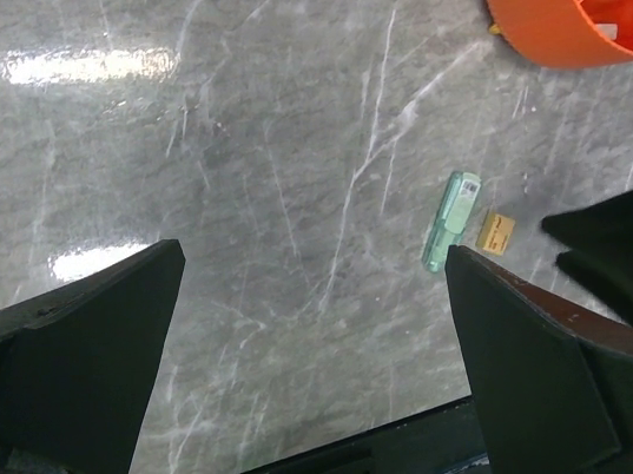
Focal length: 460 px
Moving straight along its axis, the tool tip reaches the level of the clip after 14 centimetres.
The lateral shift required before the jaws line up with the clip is 11 centimetres to the right.
